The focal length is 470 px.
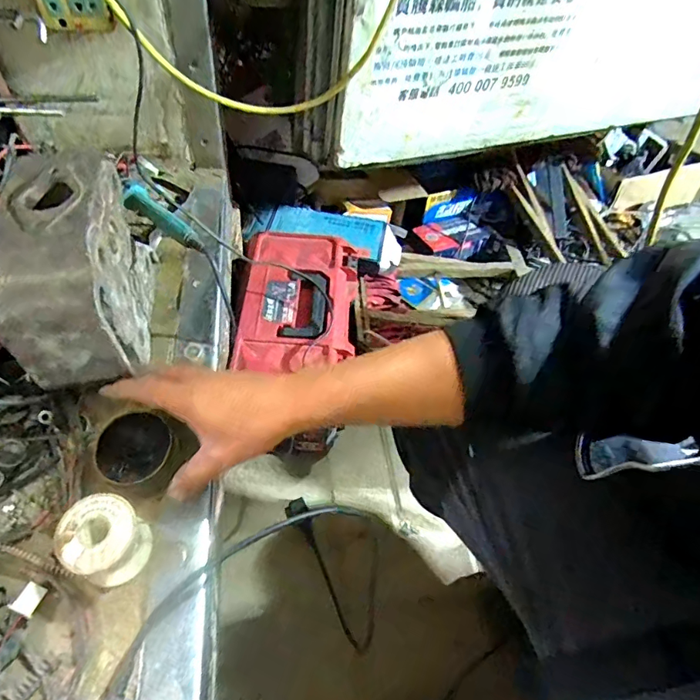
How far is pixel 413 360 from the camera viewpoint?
35.0 centimetres

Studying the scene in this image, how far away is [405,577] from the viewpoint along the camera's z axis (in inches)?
25.90

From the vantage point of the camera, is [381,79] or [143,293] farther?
[381,79]

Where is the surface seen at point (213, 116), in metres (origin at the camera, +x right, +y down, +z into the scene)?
(-0.182, -0.310, 0.626)

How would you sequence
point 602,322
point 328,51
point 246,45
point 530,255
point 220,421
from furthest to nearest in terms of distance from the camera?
1. point 530,255
2. point 246,45
3. point 328,51
4. point 220,421
5. point 602,322

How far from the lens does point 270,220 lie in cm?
94.6

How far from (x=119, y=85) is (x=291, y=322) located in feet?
1.214

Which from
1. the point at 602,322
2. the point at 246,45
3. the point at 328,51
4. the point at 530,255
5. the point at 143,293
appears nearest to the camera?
the point at 602,322

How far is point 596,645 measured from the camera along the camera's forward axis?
1.131 feet

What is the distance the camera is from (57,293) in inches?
13.00

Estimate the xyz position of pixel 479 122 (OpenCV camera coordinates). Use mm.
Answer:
(195, -344, 741)

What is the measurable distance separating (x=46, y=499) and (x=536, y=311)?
0.409 m

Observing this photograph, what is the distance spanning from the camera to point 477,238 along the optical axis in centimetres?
111.9

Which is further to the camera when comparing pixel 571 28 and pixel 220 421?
pixel 571 28

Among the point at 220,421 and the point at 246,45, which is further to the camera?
the point at 246,45

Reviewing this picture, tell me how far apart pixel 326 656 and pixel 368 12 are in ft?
2.551

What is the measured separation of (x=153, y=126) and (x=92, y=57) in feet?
0.320

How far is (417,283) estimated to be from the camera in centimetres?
102.8

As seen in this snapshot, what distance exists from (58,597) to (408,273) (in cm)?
84.9

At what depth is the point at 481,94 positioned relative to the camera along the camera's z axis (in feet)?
2.314

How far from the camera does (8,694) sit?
0.289 meters

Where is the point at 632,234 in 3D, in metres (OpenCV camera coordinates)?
(0.684, -0.278, 1.205)

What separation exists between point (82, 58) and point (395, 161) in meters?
0.428
